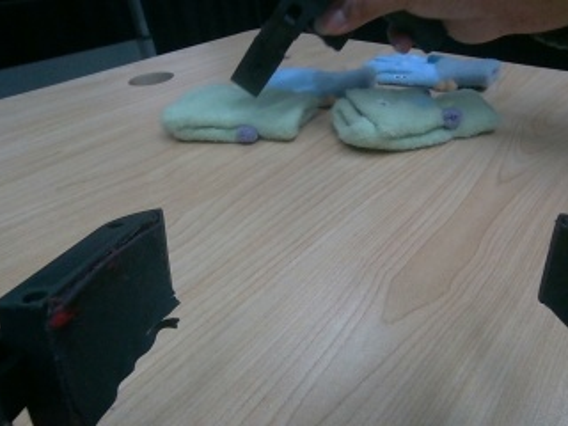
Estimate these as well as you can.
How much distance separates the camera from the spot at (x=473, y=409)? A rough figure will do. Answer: 12 centimetres.
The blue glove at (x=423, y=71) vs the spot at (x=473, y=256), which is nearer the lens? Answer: The spot at (x=473, y=256).
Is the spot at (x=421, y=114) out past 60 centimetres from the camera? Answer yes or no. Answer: No.
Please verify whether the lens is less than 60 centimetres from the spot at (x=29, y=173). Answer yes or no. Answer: Yes.
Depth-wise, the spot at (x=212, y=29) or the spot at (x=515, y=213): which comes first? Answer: The spot at (x=515, y=213).
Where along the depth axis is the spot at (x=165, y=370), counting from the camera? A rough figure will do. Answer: 15 centimetres.
